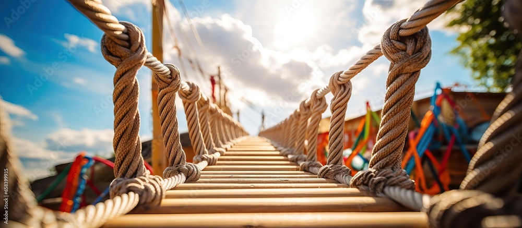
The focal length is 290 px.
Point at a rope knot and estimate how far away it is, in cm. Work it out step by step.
Pixel: (381, 180)
Opposite edges: (351, 180), (412, 180)
Apparent size = 412 − 351 = 61 px
Actual size ≈ 17.1 cm
Distance from the camera = focal length × actual size / apparent size = 290 × 17.1 / 61 = 81.3 cm
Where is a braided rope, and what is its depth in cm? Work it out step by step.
Pixel: (395, 109)
Opposite edges: (378, 193), (405, 20)
Apparent size = √((405 − 378)² + (193 − 20)²) = 175 px
Actual size ≈ 48.7 cm
Distance from the camera = focal length × actual size / apparent size = 290 × 48.7 / 175 = 80.7 cm
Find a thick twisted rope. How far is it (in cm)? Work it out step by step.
Pixel: (129, 120)
Opposite edges: (121, 21), (140, 203)
Apparent size = √((140 − 121)² + (203 − 21)²) = 183 px
Actual size ≈ 46.7 cm
Distance from the camera = focal length × actual size / apparent size = 290 × 46.7 / 183 = 74.0 cm
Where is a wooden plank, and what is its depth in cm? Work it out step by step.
Pixel: (272, 204)
Opposite edges: (132, 211), (405, 208)
Apparent size = √((405 − 132)² + (211 − 208)²) = 273 px
Actual size ≈ 67.8 cm
Distance from the camera = focal length × actual size / apparent size = 290 × 67.8 / 273 = 72.0 cm
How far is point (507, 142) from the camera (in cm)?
48.3
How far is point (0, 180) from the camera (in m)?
0.429
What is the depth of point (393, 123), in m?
0.822
